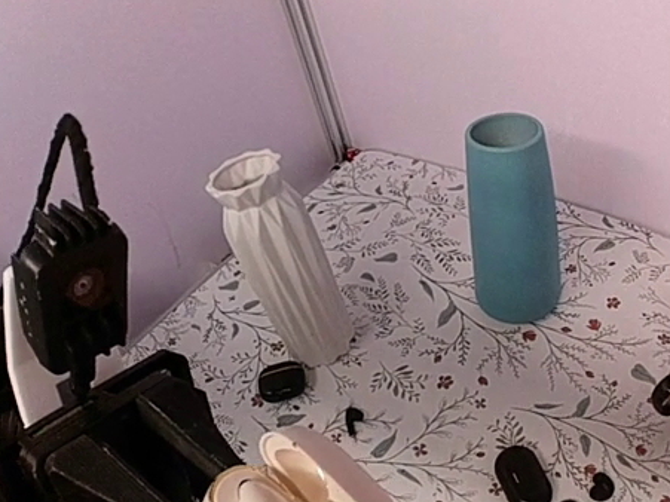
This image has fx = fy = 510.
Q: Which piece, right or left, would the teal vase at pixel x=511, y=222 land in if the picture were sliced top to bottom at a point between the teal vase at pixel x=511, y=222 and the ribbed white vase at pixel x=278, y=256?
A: right
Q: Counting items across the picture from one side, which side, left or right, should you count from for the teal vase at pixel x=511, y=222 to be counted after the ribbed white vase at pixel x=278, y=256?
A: left
